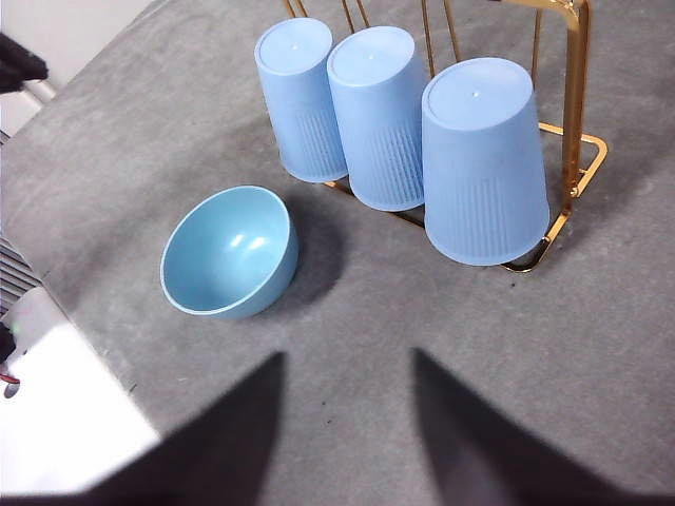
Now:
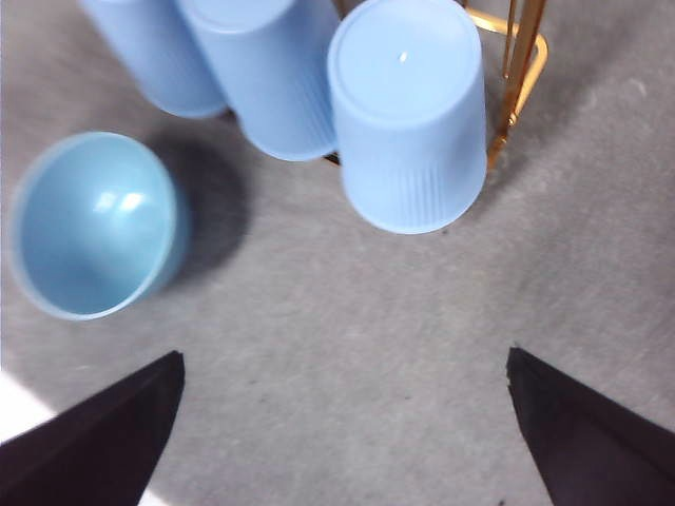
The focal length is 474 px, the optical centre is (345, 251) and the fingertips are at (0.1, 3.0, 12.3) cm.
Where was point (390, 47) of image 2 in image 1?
[467, 88]
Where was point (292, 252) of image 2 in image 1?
[376, 294]
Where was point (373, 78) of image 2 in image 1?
[453, 105]
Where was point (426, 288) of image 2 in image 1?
[493, 331]
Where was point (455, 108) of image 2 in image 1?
[512, 119]
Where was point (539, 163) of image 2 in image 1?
[601, 233]
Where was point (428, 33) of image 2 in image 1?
[495, 79]
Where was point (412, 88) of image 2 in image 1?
[481, 109]
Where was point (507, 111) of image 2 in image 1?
[566, 179]
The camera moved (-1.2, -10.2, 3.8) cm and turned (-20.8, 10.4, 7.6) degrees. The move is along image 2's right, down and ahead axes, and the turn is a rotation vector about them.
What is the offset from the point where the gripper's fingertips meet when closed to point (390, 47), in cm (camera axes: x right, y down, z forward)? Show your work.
In image 1: (467, 88)
Lens distortion: small
Without the rotation = (467, 88) rotated by (20.8, -10.4, -7.6) degrees = (355, -148)
Shift in y = -148 − 47 = -195 px
Pixels from centre = -148 − 251 = -399 px
Depth = (focal length × move down − pixels from centre × move ahead) / shift = (474 × (-10.2) − (-399) × 3.8) / (-195) = (-4834.8 − (-1516.2)) / (-195) = -3318.6 / (-195) = 17.0 cm
Right of the camera = (x − centre x) × depth / focal length = (390 − 345) × 17.0 / 474 = 1.6 cm
Down from the camera = (y − centre y) × depth / focal length = (47 − 251) × 17.0 / 474 = -7.3 cm
From the fingertips = (right, down, depth) − fingertips = (1.6, -7.3, 17.0) − (0.1, 3.0, 12.3) = (1.5, -10.3, 4.7) cm
Between the fingers? no
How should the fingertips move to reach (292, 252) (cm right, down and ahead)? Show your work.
In image 1: (376, 294)
Lens distortion: small
Without the rotation = (376, 294) rotated by (20.8, -10.4, -7.6) degrees = (282, 120)
Shift in y = 120 − 252 = -132 px
Pixels from centre = 120 − 251 = -131 px
Depth = (focal length × move down − pixels from centre × move ahead) / shift = (474 × (-10.2) − (-131) × 3.8) / (-132) = (-4834.8 − (-497.8)) / (-132) = -4337 / (-132) = 32.9 cm
Right of the camera = (x − centre x) × depth / focal length = (292 − 345) × 32.9 / 474 = -3.7 cm
Down from the camera = (y − centre y) × depth / focal length = (252 − 251) × 32.9 / 474 = 0.1 cm
From the fingertips = (right, down, depth) − fingertips = (-3.7, 0.1, 32.9) − (0.1, 3.0, 12.3) = (-3.8, -2.9, 20.6) cm
Between the fingers? no
